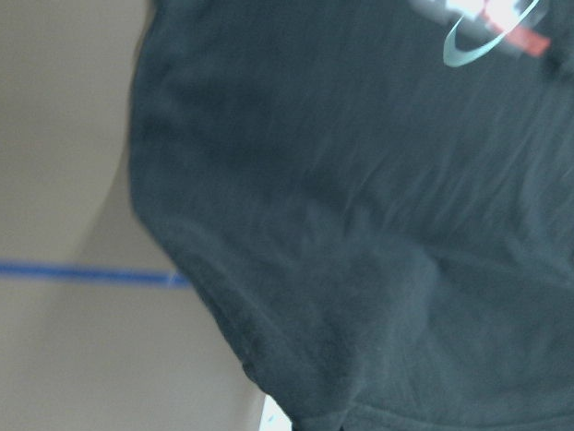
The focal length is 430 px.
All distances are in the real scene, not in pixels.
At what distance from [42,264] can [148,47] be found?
0.18m

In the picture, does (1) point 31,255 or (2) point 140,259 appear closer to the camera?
(1) point 31,255

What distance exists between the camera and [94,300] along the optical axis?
333 millimetres

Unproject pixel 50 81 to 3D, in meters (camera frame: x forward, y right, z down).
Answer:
(0.295, -0.163, -0.092)

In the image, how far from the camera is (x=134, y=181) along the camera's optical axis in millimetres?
341

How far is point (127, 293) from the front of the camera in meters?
0.34

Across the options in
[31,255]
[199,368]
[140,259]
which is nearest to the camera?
[31,255]

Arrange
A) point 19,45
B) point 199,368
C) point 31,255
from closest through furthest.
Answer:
point 19,45 → point 31,255 → point 199,368

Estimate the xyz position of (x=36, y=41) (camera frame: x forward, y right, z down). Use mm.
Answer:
(287, -168, -116)

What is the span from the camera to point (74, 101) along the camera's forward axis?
0.997 ft

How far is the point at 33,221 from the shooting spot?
0.30m

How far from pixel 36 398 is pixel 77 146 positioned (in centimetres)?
19.4

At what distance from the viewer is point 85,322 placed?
1.091 ft

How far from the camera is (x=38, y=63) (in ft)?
0.95

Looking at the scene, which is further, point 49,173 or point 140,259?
point 140,259

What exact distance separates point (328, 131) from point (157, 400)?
0.28 m

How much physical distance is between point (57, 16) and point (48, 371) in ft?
0.85

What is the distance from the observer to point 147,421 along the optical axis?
1.215 feet

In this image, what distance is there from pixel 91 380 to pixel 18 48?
25.1 cm

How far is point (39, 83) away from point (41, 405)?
0.24m

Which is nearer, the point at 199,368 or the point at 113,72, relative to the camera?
the point at 113,72

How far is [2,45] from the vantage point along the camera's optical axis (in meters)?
0.28

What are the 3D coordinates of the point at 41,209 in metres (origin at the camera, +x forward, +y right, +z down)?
(0.305, -0.175, -0.004)
